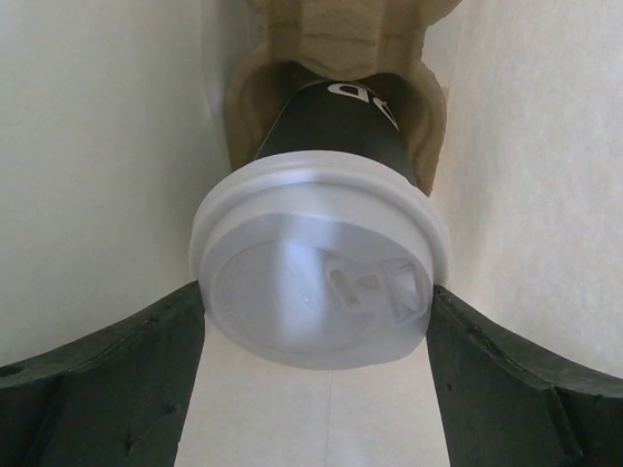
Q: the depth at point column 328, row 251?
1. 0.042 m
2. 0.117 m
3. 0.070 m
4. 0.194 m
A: 2
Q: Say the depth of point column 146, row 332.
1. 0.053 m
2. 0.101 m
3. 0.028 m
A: 2
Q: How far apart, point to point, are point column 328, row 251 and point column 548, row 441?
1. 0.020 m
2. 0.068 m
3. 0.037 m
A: 2
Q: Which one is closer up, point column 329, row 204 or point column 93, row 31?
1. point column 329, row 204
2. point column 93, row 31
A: 1
